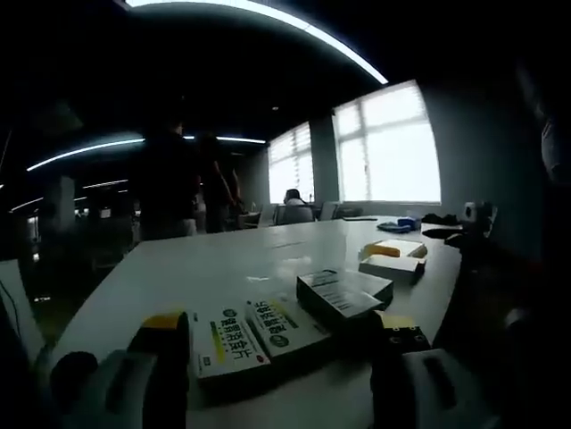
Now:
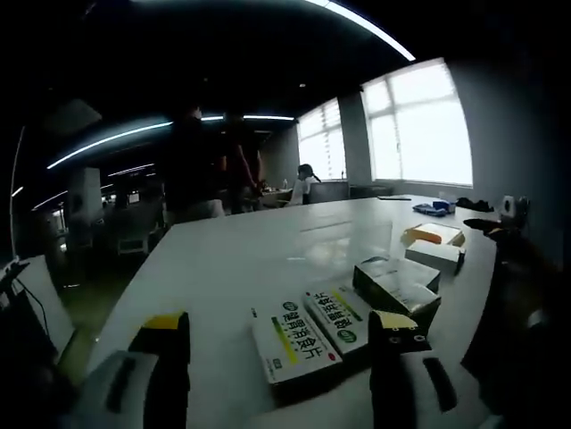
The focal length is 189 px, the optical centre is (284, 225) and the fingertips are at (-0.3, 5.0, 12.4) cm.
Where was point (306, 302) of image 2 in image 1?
[246, 310]
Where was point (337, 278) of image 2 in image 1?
[287, 290]
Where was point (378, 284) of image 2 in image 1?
[316, 293]
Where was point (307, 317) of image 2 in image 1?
[243, 323]
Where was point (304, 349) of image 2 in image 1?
[235, 350]
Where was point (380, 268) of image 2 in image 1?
[322, 278]
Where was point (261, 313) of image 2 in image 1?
[202, 318]
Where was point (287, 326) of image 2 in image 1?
[223, 330]
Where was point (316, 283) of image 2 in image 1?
[265, 294]
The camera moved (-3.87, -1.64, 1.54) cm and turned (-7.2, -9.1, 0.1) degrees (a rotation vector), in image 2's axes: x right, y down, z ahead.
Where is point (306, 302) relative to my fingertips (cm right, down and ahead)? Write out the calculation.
Same point in image 1: (246, 310)
Lens distortion: too large to triangulate
Estimated depth ≈ 21.4 cm
Right of the camera ≈ 2.7 cm
Down from the camera ≈ 9.3 cm
Offset = (right, down, depth) - fingertips = (2.7, 9.3, 21.4) - (-0.3, 5.0, 12.4) = (3.0, 4.3, 9.0) cm
If I closed now, would that point be between the fingertips? no
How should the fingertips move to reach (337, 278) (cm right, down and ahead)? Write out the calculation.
Same point in image 1: (287, 290)
Lens distortion: too large to triangulate
Estimated depth ≈ 32.1 cm
Right of the camera ≈ 9.7 cm
Down from the camera ≈ 9.5 cm
Offset = (right, down, depth) - fingertips = (9.7, 9.5, 32.1) - (-0.3, 5.0, 12.4) = (10.0, 4.5, 19.7) cm
If I closed now, would that point be between the fingertips? no
